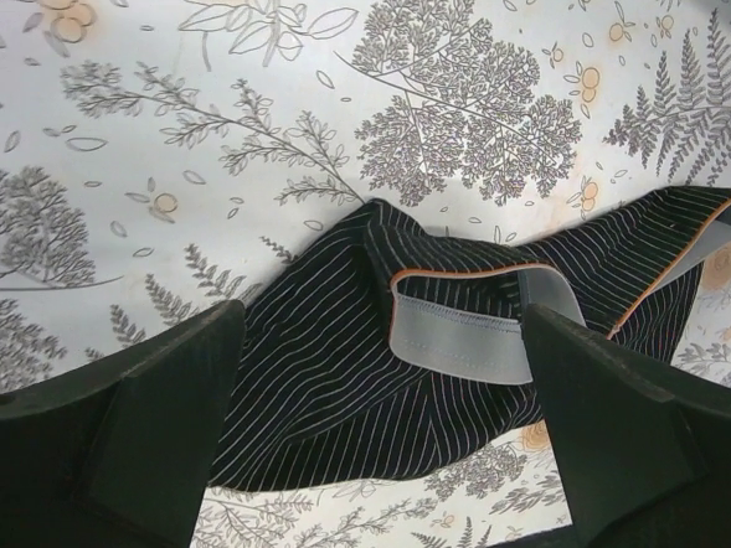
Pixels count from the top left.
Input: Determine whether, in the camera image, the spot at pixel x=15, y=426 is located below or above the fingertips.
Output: below
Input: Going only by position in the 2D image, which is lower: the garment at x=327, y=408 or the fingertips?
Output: the garment at x=327, y=408
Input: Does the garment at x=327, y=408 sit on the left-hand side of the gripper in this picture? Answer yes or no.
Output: yes
